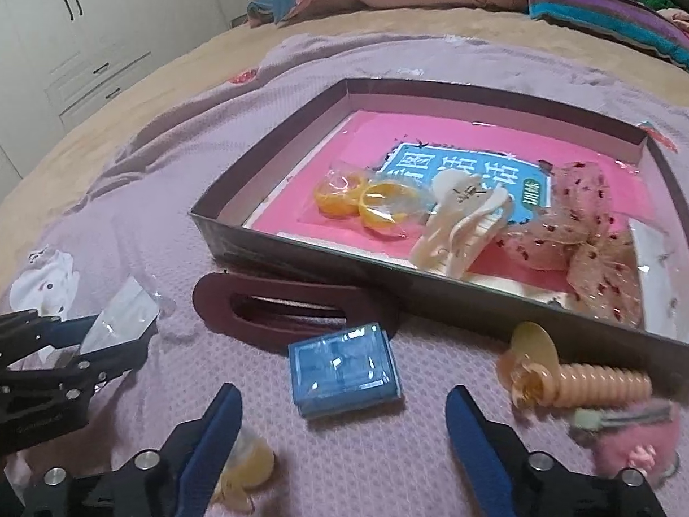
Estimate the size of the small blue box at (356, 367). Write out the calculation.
True span ≈ 4.2 cm
Opposite edges: (292, 384), (393, 359)
Span in the image = sqrt((393 - 292)^2 + (384 - 359)^2) = 104 px
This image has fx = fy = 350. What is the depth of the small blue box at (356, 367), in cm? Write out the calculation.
Depth = focal length * true span / span in the image = 350 * 4.2 / 104 = 14.1 cm
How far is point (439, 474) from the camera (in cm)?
12.3
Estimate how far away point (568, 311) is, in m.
0.115
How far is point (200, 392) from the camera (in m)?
0.167
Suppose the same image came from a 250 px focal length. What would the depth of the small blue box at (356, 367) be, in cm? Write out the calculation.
Depth = focal length * true span / span in the image = 250 * 4.2 / 104 = 10.1 cm
